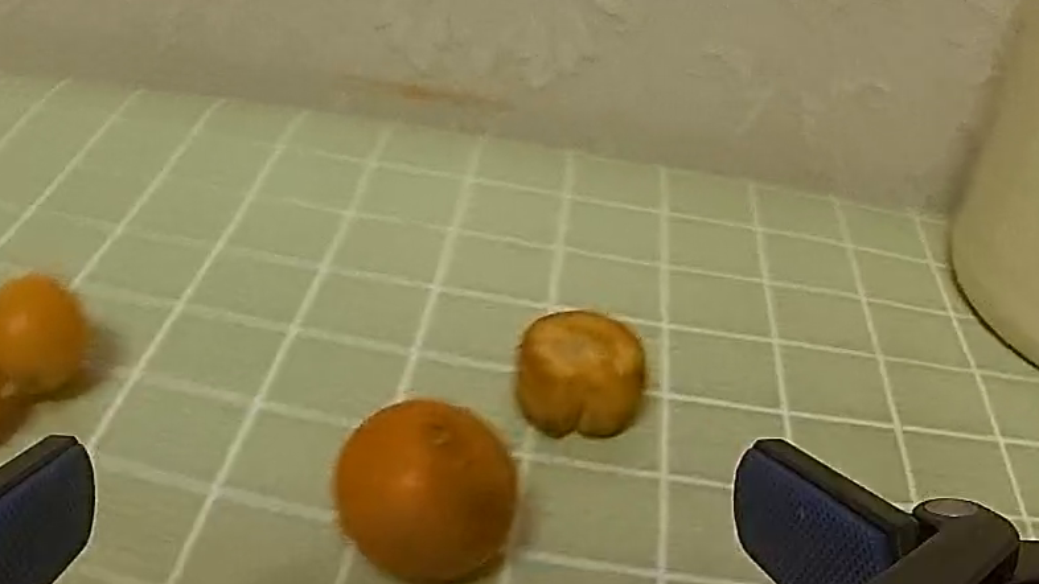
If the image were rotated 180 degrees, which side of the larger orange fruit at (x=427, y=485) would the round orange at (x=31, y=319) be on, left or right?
right
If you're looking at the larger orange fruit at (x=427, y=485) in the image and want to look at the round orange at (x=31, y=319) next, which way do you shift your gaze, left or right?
left
